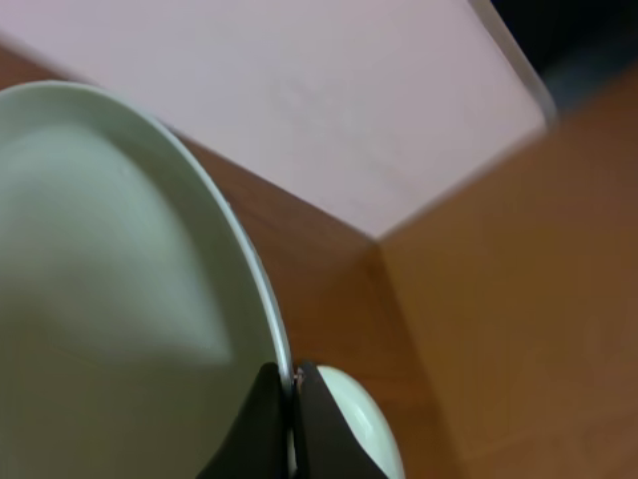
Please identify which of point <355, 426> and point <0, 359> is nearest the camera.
point <0, 359>

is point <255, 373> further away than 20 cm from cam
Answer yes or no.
no

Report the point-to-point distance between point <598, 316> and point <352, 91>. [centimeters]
45.9 cm

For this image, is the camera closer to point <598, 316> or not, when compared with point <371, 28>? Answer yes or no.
no

